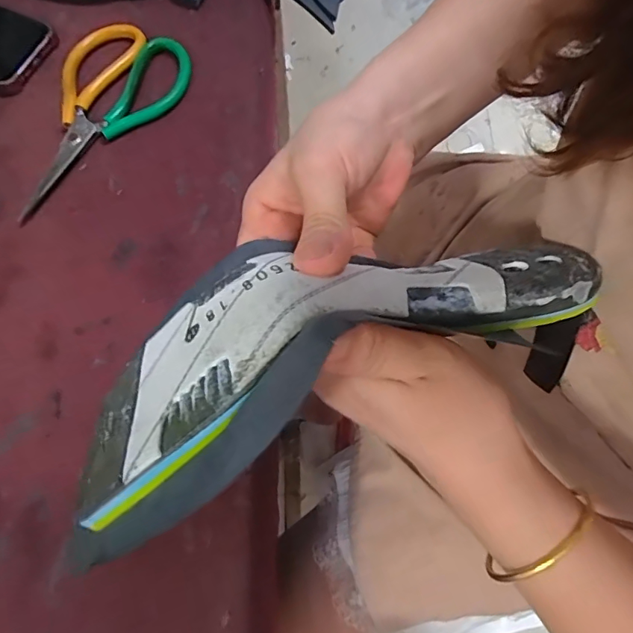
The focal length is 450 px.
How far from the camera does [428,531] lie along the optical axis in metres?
0.352

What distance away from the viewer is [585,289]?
19.1cm

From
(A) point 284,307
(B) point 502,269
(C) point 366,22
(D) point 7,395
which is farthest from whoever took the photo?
(C) point 366,22

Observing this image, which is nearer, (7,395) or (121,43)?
(7,395)

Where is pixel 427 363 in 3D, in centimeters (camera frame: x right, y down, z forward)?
(4.1, 1.7, 16.9)

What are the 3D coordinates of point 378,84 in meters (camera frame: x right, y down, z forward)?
(0.031, -0.115, 0.224)

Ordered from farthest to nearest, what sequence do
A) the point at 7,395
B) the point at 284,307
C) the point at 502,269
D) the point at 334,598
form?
1. the point at 334,598
2. the point at 7,395
3. the point at 502,269
4. the point at 284,307

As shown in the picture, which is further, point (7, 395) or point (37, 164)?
point (37, 164)

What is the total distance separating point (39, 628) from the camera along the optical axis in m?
0.270

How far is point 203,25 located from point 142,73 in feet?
0.255

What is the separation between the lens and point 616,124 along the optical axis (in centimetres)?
17.7

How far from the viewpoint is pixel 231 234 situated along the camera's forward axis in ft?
1.158

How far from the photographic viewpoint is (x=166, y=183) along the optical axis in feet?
1.184

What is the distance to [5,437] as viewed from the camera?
0.992 ft

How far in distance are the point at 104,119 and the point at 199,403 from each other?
32.2 cm

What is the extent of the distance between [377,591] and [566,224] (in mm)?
324

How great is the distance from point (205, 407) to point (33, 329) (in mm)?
247

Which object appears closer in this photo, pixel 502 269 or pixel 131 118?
pixel 502 269

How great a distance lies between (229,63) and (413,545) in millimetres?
438

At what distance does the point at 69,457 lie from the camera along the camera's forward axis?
0.979ft

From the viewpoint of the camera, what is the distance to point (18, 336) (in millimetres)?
322

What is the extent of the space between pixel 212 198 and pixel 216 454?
0.260 metres

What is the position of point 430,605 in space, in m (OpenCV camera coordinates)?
(0.092, 0.233, 0.364)
